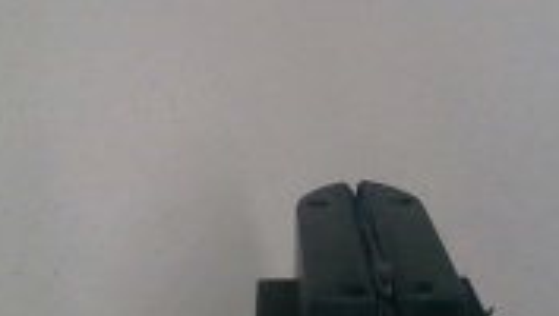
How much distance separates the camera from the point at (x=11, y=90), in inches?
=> 6.2 inches.
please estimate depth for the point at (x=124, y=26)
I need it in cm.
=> About 16.5 centimetres from the camera.
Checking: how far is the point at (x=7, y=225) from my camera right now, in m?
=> Somewhere near 0.145 metres.
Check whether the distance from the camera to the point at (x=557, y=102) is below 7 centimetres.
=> no
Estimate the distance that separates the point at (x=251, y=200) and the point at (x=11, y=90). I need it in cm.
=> I get 6.0 centimetres.
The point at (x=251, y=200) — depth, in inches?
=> The camera is 5.9 inches from the point at (x=251, y=200).
